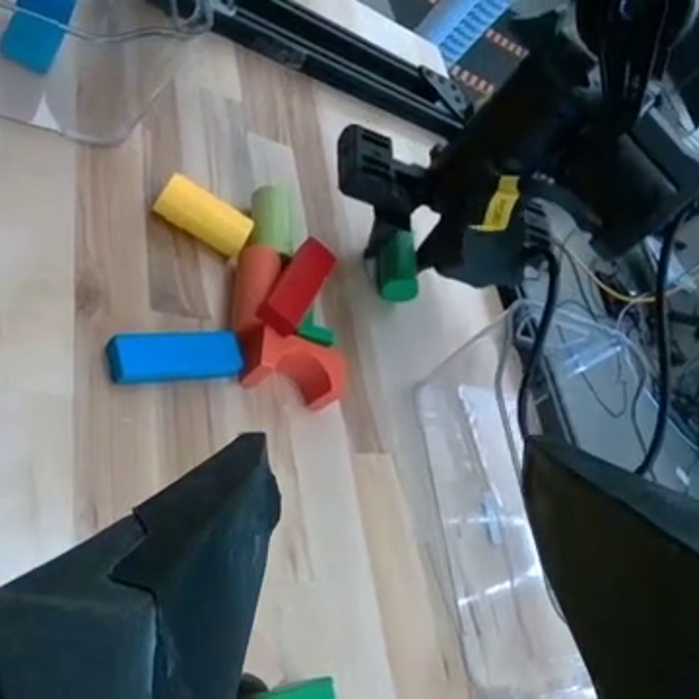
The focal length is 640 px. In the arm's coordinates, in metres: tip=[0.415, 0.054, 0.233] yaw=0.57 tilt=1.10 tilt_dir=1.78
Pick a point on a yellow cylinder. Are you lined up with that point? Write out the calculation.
Yellow cylinder: at (189, 206)
Spot straight below the gripper: (60, 669)
Error right in the picture ≈ 0.003 m
Error up in the picture ≈ 0.261 m
Picture right, in the arm's axes = (cos(yaw), sin(yaw)) = (cos(0.57), sin(0.57)) = (0.842, 0.540)
Picture up, in the arm's axes = (-sin(yaw), cos(yaw)) = (-0.540, 0.842)
Move = error right × picture right + error up × picture up = 0.003 × (0.842, 0.540) + 0.261 × (-0.540, 0.842) = (-0.138, 0.221) m
Target = tip + move = (0.415, 0.054) + (-0.138, 0.221) = (0.277, 0.275) m
Length of the move = √((-0.138)² + 0.221²) = 0.261 m
Lined up (within 0.02 m)? 0.261 ≥ 0.02, so no
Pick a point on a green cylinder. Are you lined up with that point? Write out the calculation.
Green cylinder: at (270, 197)
Spot straight below the gripper: (60, 669)
Error right in the picture ≈ 0.057 m
Error up in the picture ≈ 0.303 m
Picture right, in the arm's axes = (cos(yaw), sin(yaw)) = (cos(0.57), sin(0.57)) = (0.842, 0.540)
Picture up, in the arm's axes = (-sin(yaw), cos(yaw)) = (-0.540, 0.842)
Move = error right × picture right + error up × picture up = 0.057 × (0.842, 0.540) + 0.303 × (-0.540, 0.842) = (-0.116, 0.286) m
Target = tip + move = (0.415, 0.054) + (-0.116, 0.286) = (0.299, 0.340) m
Length of the move = √((-0.116)² + 0.286²) = 0.309 m
Lined up (within 0.02 m)? 0.309 ≥ 0.02, so no
